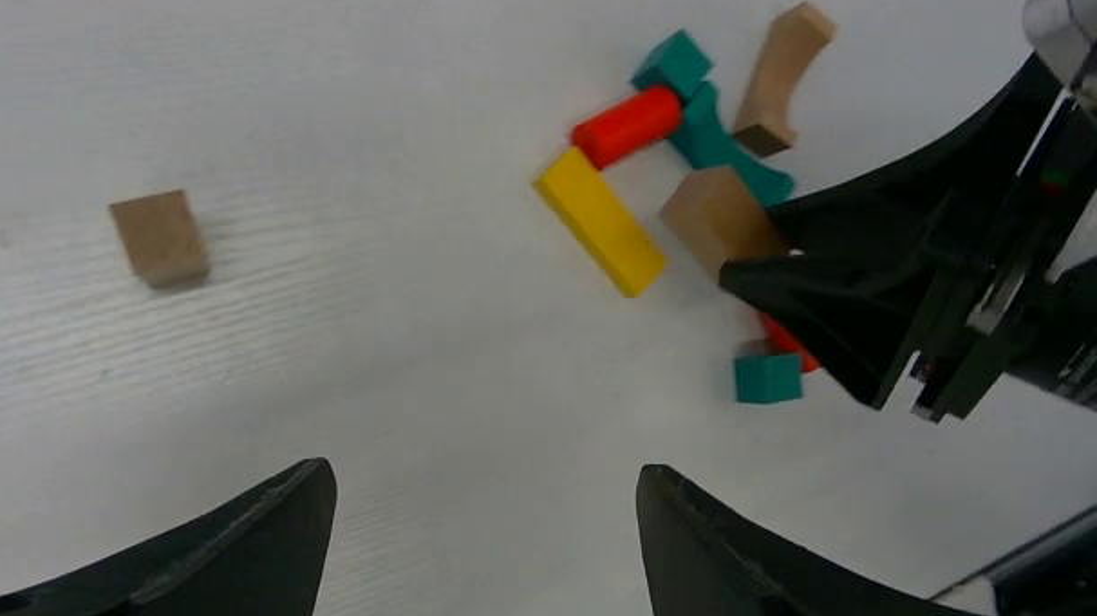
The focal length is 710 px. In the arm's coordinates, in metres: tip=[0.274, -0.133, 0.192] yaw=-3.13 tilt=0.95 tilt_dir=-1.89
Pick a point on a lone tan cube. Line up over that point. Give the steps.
Lone tan cube: at (161, 239)
Where the gripper would land: (334, 433)
Error right in the picture ≈ -0.066 m
Error up in the picture ≈ 0.069 m
Picture right, in the arm's axes = (cos(yaw), sin(yaw)) = (cos(-3.13), sin(-3.13)) = (-1.000, -0.012)
Picture up, in the arm's axes = (-sin(yaw), cos(yaw)) = (0.012, -1.000)
Move = error right × picture right + error up × picture up = -0.066 × (-1.000, -0.012) + 0.069 × (0.012, -1.000) = (0.067, -0.068) m
Target = tip + move = (0.274, -0.133) + (0.067, -0.068) = (0.341, -0.201) m
Distance to move = √(0.067² + (-0.068)²) = 0.095 m
Lined up to begin with (within 0.02 m)? 0.095 ≥ 0.02, so no
